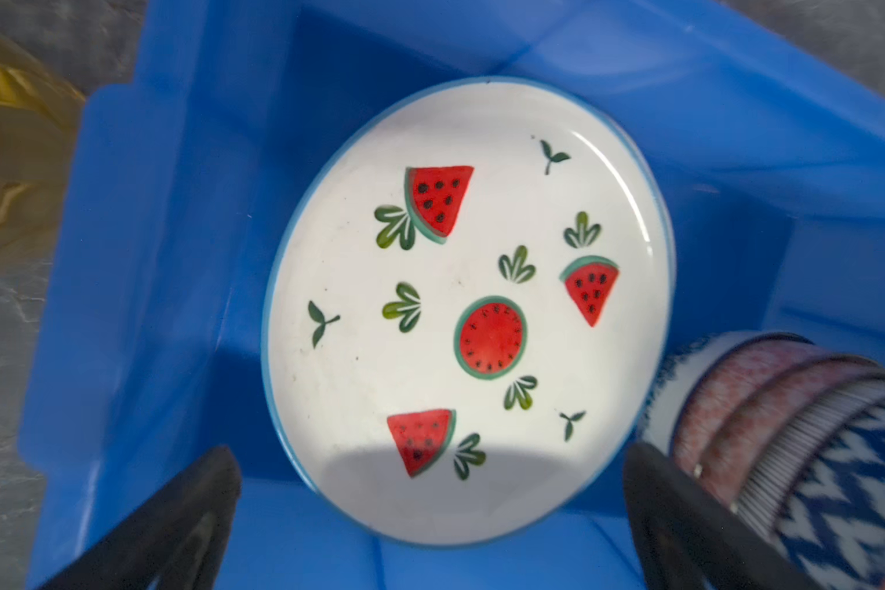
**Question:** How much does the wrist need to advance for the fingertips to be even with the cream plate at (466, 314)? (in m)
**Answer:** About 0.087 m

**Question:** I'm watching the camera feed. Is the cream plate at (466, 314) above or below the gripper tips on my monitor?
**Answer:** Above

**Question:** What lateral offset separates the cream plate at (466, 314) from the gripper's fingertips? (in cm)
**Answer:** 2.3 cm to the right

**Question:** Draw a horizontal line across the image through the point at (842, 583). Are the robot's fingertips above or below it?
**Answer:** Above

